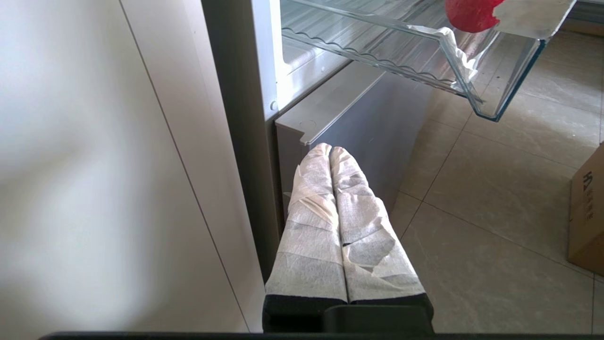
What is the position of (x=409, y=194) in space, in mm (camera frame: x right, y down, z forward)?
(464, 88, 1327)

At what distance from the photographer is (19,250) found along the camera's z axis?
0.839ft

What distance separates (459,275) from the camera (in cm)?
105.9

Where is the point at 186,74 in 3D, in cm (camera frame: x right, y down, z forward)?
(-9.2, -7.9, 24.6)

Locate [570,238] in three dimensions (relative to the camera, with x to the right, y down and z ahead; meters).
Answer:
(0.975, 0.233, 1.108)

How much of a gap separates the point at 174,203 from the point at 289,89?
0.182 m

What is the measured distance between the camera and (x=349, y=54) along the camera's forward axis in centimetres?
37.5

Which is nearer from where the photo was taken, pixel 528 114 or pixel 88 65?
pixel 88 65

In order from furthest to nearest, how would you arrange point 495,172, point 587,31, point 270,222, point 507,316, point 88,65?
point 587,31, point 495,172, point 507,316, point 270,222, point 88,65

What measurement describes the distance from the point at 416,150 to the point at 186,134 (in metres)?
1.410

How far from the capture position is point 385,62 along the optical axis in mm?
357

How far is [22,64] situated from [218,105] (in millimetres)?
136

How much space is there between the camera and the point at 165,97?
0.806 ft

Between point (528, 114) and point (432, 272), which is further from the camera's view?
point (528, 114)

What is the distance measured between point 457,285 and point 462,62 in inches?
38.07

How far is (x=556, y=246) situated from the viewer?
3.652 ft

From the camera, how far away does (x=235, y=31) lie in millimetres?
286

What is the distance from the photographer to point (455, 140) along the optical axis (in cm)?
155.6

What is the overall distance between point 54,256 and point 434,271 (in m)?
1.087

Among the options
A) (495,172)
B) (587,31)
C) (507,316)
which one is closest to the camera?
(507,316)

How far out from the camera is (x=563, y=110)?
1.674 metres

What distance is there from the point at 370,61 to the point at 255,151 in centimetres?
17.5

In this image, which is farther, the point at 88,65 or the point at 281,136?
the point at 281,136
